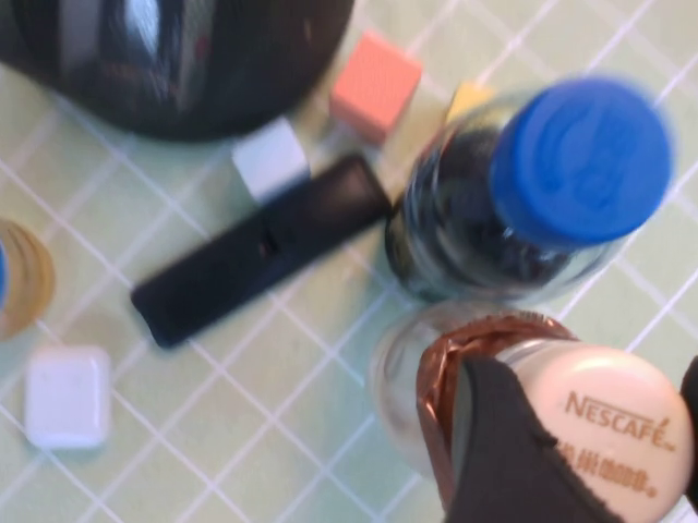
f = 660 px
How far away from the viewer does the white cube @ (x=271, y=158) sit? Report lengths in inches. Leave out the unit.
13.0
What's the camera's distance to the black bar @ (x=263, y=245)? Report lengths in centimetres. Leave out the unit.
34.8
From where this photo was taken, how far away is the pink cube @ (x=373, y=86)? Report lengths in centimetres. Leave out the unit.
33.0
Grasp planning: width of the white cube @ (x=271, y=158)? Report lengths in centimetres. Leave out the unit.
3.3
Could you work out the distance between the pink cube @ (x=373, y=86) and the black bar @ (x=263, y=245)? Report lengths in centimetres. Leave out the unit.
9.9
